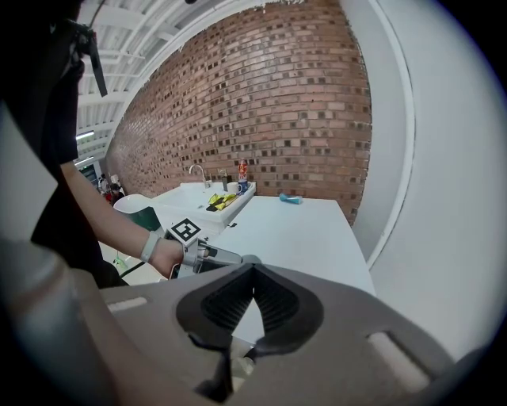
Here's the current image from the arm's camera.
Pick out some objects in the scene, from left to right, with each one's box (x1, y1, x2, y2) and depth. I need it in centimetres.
white sink: [114, 182, 256, 237]; 93.5 cm
white mug: [227, 182, 239, 193]; 91.8 cm
blue brush: [280, 193, 303, 205]; 72.5 cm

